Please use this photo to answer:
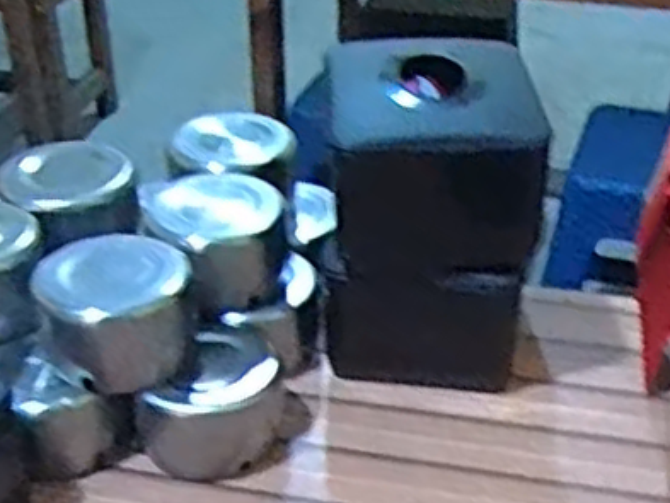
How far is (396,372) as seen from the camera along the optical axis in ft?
2.126

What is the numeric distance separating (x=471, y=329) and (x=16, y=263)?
0.265 metres

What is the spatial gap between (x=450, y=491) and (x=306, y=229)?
22.7 cm

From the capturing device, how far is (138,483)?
0.570 metres

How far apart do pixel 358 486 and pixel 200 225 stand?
17.8cm

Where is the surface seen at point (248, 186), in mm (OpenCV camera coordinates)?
(-51, -38, 635)

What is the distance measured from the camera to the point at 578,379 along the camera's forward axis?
0.645 m

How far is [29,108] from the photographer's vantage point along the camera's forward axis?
2491 mm

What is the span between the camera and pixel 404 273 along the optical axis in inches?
24.18

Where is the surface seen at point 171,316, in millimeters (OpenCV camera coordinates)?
(-85, 34, 559)

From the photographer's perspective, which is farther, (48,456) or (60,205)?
(60,205)

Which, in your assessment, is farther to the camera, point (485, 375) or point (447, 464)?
point (485, 375)

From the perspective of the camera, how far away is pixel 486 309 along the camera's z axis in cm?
63.2

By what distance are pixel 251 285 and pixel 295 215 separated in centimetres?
9.8

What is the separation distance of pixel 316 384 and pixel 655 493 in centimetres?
20.6

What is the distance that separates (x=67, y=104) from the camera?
262.6 cm

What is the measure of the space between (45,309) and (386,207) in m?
0.188

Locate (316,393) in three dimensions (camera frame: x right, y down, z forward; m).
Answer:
(-0.011, 0.085, 0.637)

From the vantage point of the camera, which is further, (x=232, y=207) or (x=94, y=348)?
(x=232, y=207)

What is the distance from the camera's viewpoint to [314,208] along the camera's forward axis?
2.379 feet

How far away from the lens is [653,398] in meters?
0.621
